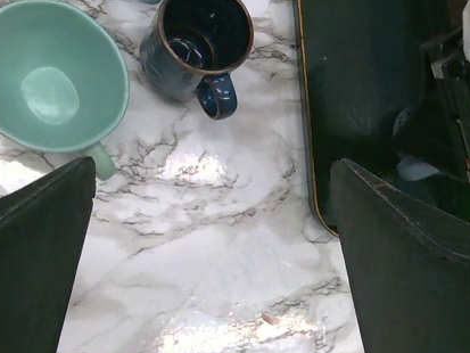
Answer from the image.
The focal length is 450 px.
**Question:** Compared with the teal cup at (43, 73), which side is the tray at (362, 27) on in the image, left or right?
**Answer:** Right

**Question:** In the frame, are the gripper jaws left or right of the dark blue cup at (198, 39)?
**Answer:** Right

